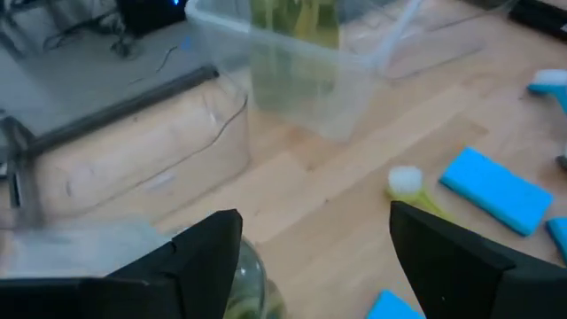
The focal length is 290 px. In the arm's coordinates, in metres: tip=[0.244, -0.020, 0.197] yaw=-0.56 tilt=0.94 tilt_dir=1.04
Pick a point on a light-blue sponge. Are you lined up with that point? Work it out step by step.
Light-blue sponge: pixel (515, 199)
Where the gripper would land if lowered vertically: (307, 299)
Error right in the picture ~ 0.238 m
Error up in the picture ~ 0.096 m
Picture right, in the arm's axes = (cos(yaw), sin(yaw)) = (cos(-0.56), sin(-0.56)) = (0.847, -0.531)
Picture up, in the arm's axes = (-sin(yaw), cos(yaw)) = (0.531, 0.847)
Move = error right * picture right + error up * picture up = 0.238 * (0.847, -0.531) + 0.096 * (0.531, 0.847) = (0.253, -0.045) m
Goal = tip + move = (0.244, -0.020) + (0.253, -0.045) = (0.497, -0.065) m
Distance to move = sqrt(0.253**2 + (-0.045)**2) = 0.257 m
Lined up (within 0.02 m)? 0.257 >= 0.02, so no
